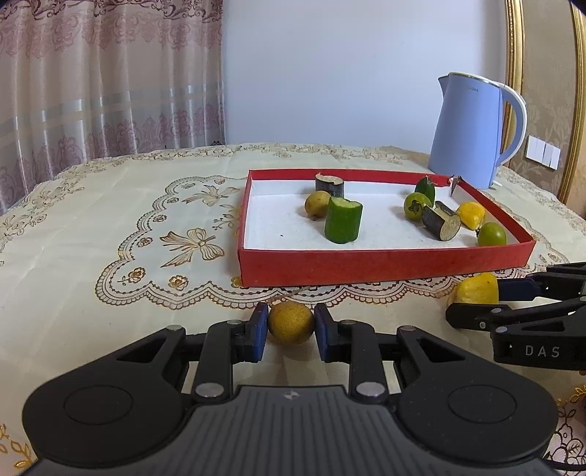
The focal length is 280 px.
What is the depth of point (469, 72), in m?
0.745
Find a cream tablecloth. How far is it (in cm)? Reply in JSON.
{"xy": [110, 227], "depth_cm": 27.8}
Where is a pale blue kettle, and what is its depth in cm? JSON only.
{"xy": [467, 128], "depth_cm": 41.8}
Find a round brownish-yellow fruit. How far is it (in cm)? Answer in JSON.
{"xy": [291, 322], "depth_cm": 13.3}
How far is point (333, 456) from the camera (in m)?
0.040
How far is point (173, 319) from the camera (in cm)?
17.4
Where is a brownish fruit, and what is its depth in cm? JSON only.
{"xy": [318, 204], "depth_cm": 28.5}
